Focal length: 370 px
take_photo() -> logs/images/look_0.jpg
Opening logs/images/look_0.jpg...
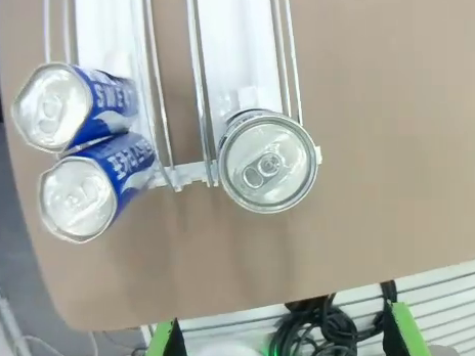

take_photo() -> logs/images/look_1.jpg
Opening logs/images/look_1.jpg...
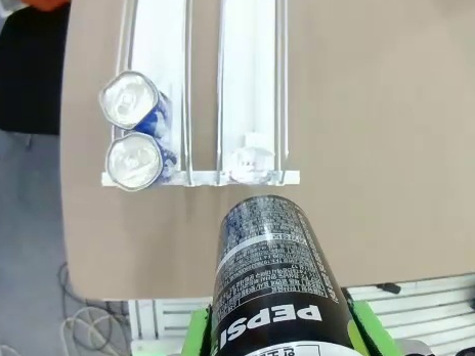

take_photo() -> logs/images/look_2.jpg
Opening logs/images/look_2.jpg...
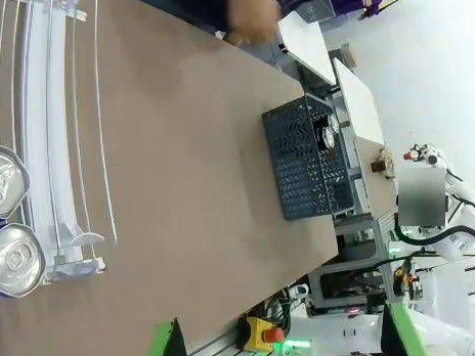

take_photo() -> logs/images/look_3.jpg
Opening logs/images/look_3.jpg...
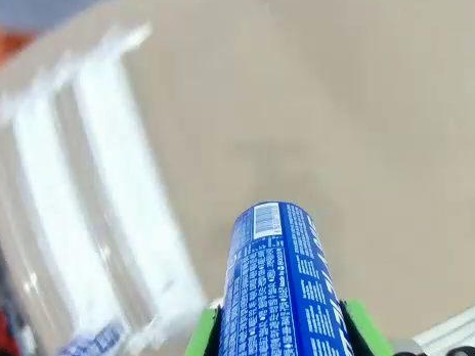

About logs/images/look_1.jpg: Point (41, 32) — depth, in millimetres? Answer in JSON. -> {"answer_mm": 921}
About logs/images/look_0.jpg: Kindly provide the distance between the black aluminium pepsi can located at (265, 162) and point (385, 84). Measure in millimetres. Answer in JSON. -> {"answer_mm": 209}
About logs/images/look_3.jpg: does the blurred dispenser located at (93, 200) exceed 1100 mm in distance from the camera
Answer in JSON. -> {"answer": false}
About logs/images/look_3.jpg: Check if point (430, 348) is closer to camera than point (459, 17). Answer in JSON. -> {"answer": false}
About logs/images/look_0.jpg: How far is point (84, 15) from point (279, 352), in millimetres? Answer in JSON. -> {"answer_mm": 504}
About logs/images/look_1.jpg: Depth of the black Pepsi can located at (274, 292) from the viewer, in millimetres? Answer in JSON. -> {"answer_mm": 121}
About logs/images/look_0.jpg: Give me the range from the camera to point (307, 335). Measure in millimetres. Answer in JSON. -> {"answer_mm": 516}
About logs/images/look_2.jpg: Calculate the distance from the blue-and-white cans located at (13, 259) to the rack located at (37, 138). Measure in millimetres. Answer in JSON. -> {"answer_mm": 221}
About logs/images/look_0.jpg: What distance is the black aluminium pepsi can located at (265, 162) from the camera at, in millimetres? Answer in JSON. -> {"answer_mm": 197}
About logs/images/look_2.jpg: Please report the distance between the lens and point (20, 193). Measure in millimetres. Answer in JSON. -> {"answer_mm": 241}
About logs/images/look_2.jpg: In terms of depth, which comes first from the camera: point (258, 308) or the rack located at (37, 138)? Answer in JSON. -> {"answer": "rack located at (37, 138)"}
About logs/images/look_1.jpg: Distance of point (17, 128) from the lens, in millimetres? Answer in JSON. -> {"answer_mm": 932}
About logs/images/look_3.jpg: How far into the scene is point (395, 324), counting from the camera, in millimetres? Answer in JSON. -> {"answer_mm": 436}
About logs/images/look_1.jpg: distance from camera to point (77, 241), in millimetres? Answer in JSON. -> {"answer_mm": 454}
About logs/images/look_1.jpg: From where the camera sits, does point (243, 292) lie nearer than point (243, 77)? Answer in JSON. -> {"answer": true}
